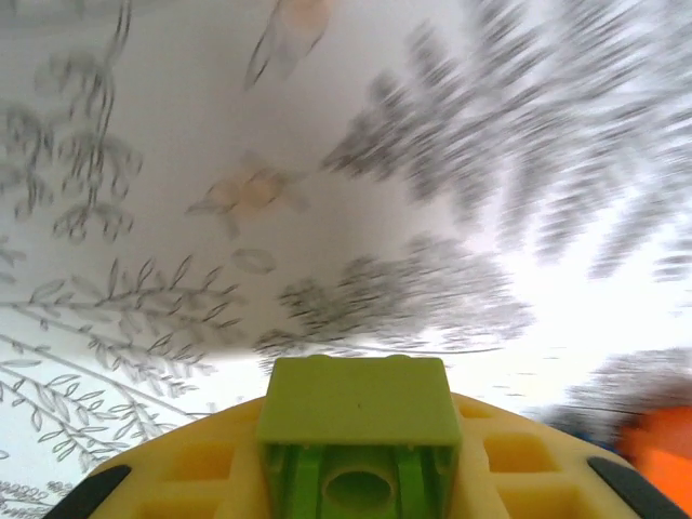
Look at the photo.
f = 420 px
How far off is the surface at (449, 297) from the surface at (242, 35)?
0.078 meters
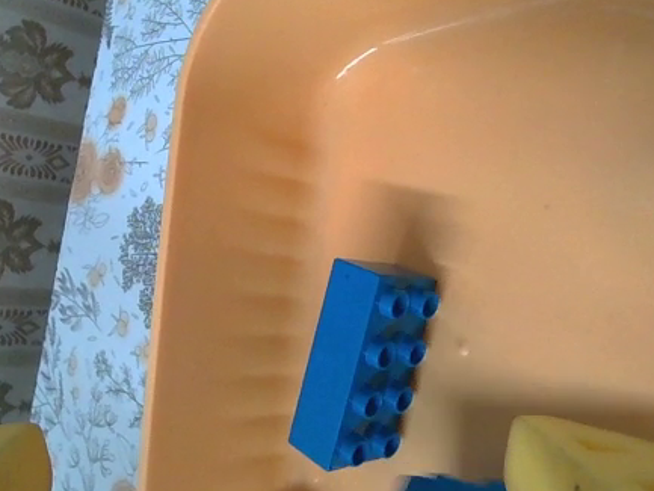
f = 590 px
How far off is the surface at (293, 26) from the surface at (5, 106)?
0.329 meters
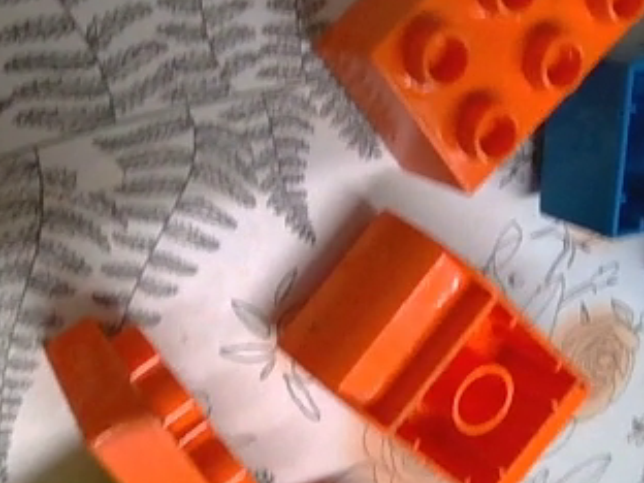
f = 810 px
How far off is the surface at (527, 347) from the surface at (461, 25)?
0.060 meters
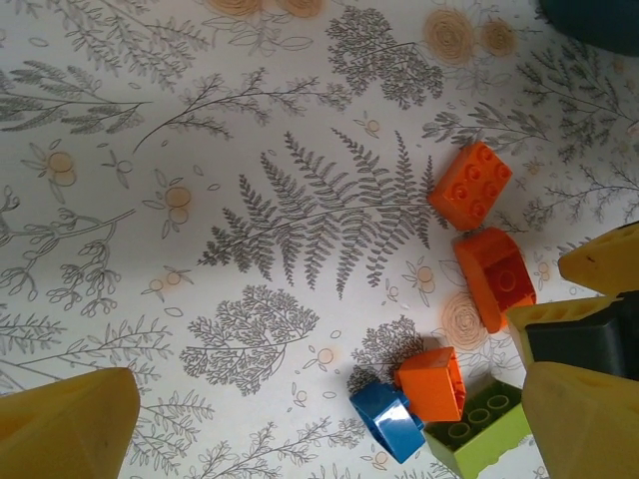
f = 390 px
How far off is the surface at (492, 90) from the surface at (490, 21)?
0.052 meters
